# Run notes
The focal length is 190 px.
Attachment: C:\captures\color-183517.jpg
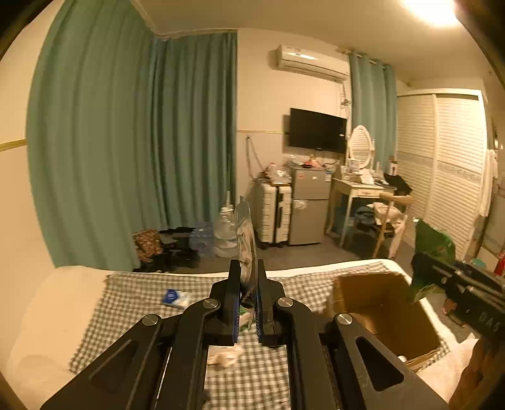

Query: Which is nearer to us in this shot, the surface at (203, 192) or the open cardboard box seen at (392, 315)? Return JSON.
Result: {"answer": "open cardboard box seen at (392, 315)"}
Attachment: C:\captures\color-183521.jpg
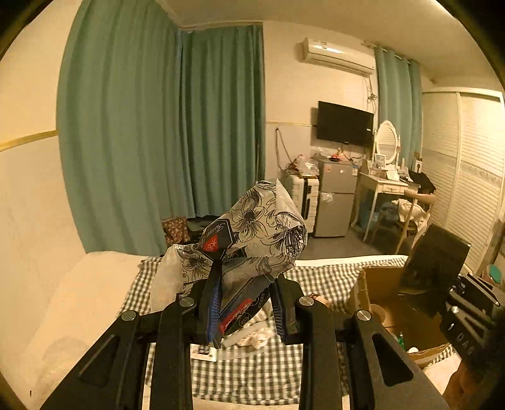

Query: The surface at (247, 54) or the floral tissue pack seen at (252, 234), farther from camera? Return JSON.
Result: {"answer": "surface at (247, 54)"}
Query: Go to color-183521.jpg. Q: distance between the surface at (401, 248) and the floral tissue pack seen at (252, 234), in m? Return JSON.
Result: {"answer_m": 2.18}
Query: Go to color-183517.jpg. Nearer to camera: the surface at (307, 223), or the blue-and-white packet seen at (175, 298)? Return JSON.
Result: {"answer": "blue-and-white packet seen at (175, 298)"}
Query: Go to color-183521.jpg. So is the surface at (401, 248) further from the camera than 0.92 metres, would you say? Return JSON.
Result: {"answer": true}
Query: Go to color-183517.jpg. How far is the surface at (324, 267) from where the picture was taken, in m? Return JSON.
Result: {"answer_m": 0.68}
